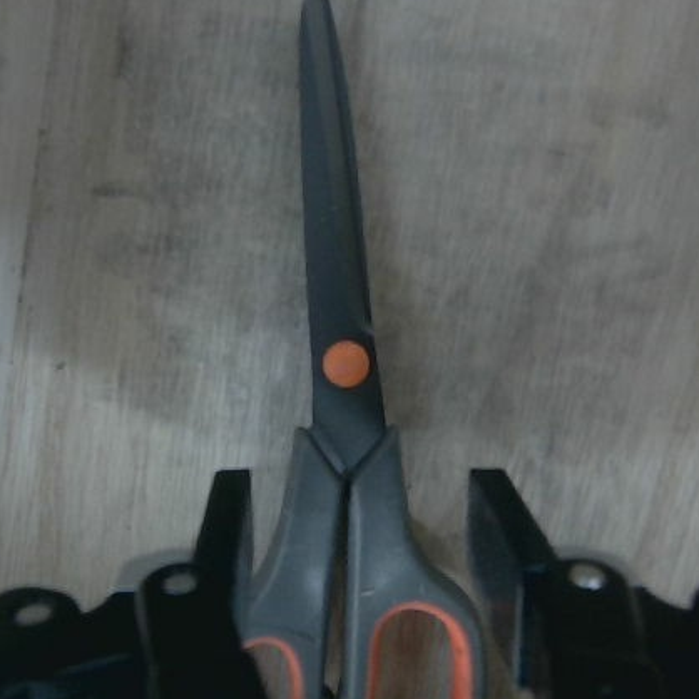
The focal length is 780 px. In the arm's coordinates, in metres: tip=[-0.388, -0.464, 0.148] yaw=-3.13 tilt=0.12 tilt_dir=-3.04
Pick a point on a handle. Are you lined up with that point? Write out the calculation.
Handle: pixel (392, 579)
Spot straight below the gripper: (364, 503)
Error right in the image ≈ 0.005 m
Error up in the image ≈ -0.016 m
Image right, in the arm's axes = (cos(yaw), sin(yaw)) = (cos(-3.13), sin(-3.13)) = (-1.000, -0.012)
Image up, in the arm's axes = (-sin(yaw), cos(yaw)) = (0.012, -1.000)
Move = error right * image right + error up * image up = 0.005 * (-1.000, -0.012) + (-0.016) * (0.012, -1.000) = (-0.005, 0.016) m
Target = tip + move = (-0.388, -0.464) + (-0.005, 0.016) = (-0.393, -0.448) m
Distance to move = sqrt((-0.005)^2 + 0.016^2) = 0.017 m
Lined up (within 0.02 m)? 0.017 < 0.02, so yes
